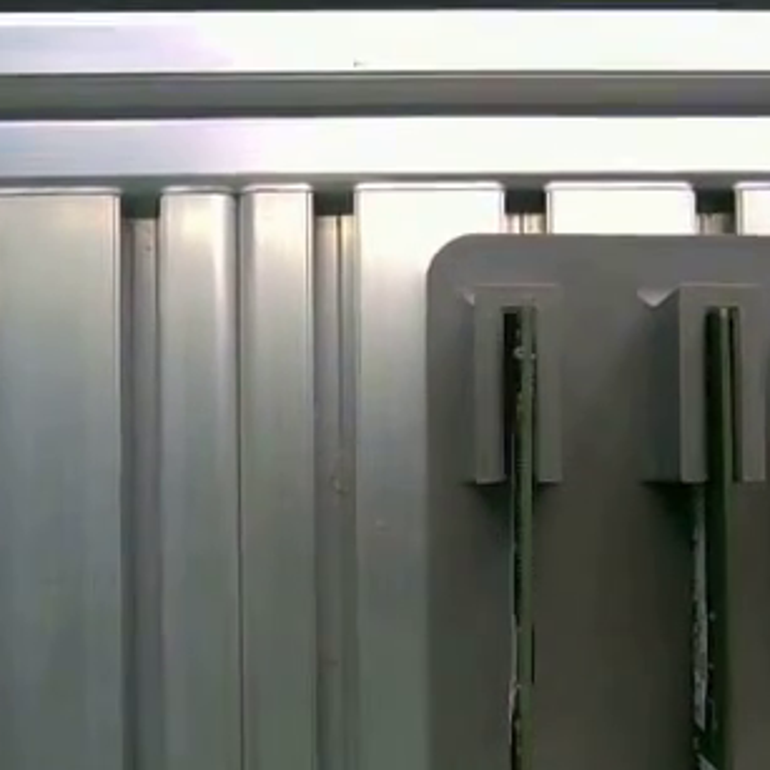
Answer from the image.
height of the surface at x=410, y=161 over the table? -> 0.0 cm.
